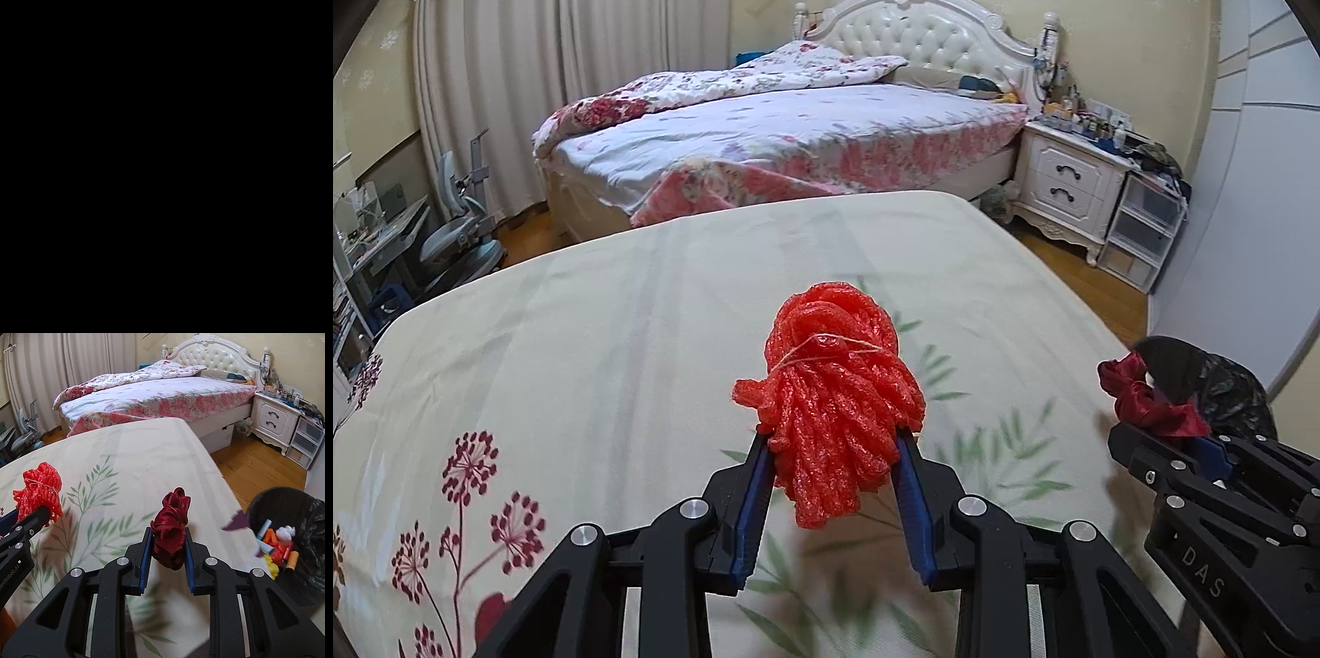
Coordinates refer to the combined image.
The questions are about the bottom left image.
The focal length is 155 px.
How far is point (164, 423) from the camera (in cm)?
32.5
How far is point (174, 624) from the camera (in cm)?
9.1
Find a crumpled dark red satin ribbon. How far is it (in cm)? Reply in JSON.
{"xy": [174, 523], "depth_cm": 10.6}
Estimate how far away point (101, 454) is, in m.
0.25
